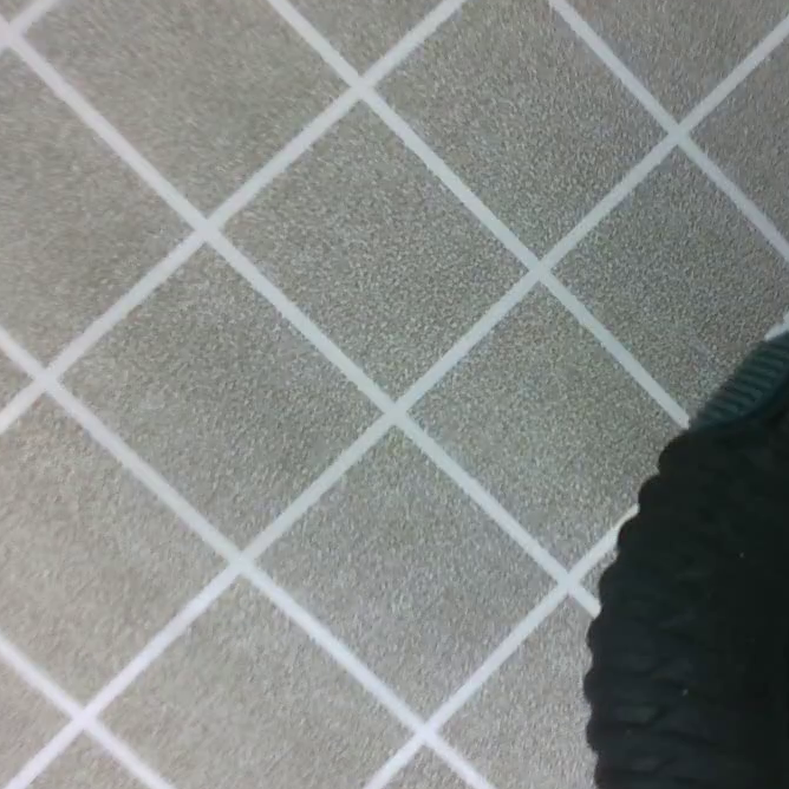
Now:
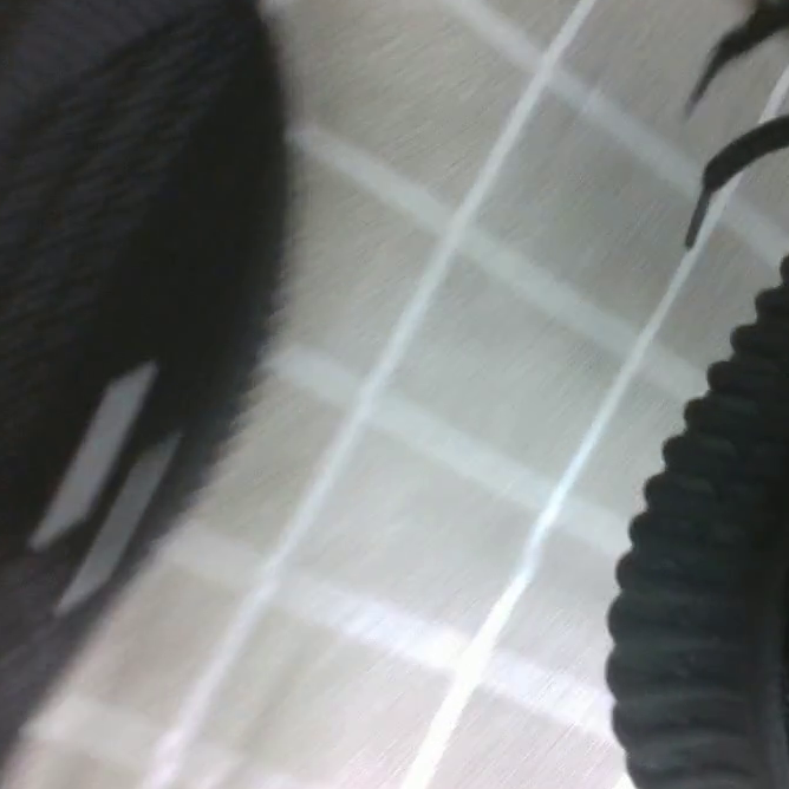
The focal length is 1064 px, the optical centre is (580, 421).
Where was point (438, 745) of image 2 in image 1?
out of view
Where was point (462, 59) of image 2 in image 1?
out of view
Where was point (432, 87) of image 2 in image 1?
out of view
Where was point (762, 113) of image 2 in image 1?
out of view
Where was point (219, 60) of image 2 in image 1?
out of view
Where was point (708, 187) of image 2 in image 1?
out of view
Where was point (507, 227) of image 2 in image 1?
out of view
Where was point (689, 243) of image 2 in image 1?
out of view
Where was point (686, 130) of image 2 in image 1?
out of view
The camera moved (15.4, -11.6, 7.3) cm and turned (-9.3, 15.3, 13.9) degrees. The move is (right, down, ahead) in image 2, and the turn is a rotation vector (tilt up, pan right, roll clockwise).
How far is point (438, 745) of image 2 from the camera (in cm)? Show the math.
Match in image 1: out of view, so can't triangulate
Estimated depth ≈ 21.9 cm
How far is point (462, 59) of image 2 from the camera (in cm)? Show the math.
Match in image 1: out of view, so can't triangulate
Estimated depth ≈ 20.4 cm
